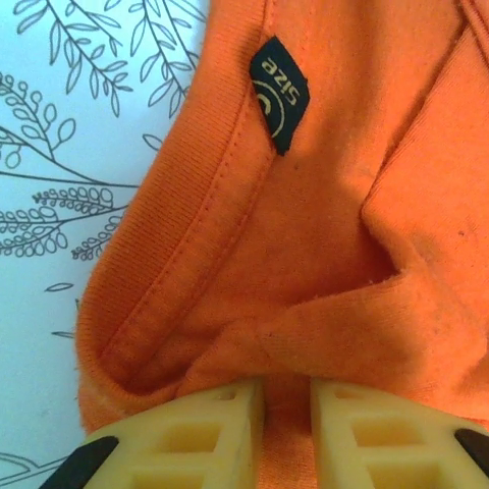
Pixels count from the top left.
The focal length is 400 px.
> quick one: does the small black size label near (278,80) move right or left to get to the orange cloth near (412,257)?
Right
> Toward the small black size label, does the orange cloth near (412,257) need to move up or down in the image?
Up
